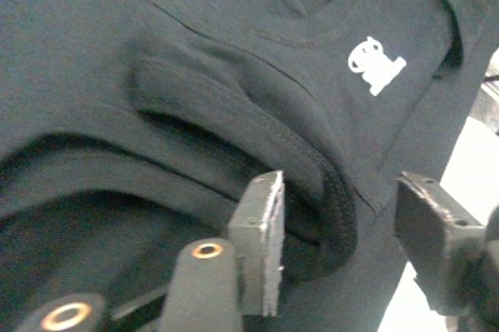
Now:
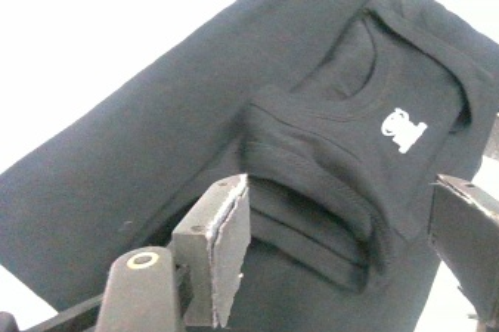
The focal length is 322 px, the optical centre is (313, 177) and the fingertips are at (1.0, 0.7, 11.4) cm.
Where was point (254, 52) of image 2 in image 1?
out of view
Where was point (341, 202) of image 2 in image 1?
[283, 153]
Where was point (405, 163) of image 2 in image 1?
[376, 108]
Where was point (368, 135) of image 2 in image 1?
[329, 67]
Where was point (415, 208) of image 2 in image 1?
[387, 167]
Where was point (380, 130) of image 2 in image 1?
[345, 63]
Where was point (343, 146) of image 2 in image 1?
[292, 78]
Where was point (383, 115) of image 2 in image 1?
[350, 45]
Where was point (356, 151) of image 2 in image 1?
[311, 86]
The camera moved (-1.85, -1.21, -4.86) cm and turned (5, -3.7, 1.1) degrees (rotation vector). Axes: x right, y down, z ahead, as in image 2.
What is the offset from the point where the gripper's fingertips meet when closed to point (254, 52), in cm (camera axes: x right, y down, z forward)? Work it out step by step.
In image 1: out of view, so can't triangulate
Depth ≈ 22.4 cm
Right of the camera = (x − centre x) × depth / focal length = (254 − 313) × 22.4 / 322 = -4.1 cm
Down from the camera = (y − centre y) × depth / focal length = (52 − 177) × 22.4 / 322 = -8.7 cm
From the fingertips = (right, down, depth) − fingertips = (-4.1, -8.7, 22.4) − (1.0, 0.7, 11.4) = (-5.1, -9.4, 11.0) cm
Between the fingers? no
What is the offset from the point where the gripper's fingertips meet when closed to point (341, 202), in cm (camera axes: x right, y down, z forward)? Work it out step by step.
In image 1: (283, 153)
Lens distortion: small
With the camera's turn undone = (283, 153) rotated by (-5, 3.7, -1.1) degrees = (304, 182)
Parallax in x = 304 − 341 = -37 px
Pixels from centre = 304 − 313 = -9 px
Depth = (focal length × move right − pixels from centre × move ahead) / parallax = (322 × (-1.85) − (-9) × (-4.86)) / (-37) = (-595.7 − 43.74) / (-37) = -639.44 / (-37) = 17.3 cm
Right of the camera = (x − centre x) × depth / focal length = (341 − 313) × 17.3 / 322 = 1.5 cm
Down from the camera = (y − centre y) × depth / focal length = (202 − 177) × 17.3 / 322 = 1.3 cm
From the fingertips = (right, down, depth) − fingertips = (1.5, 1.3, 17.3) − (1.0, 0.7, 11.4) = (0.5, 0.6, 5.9) cm
Between the fingers? no
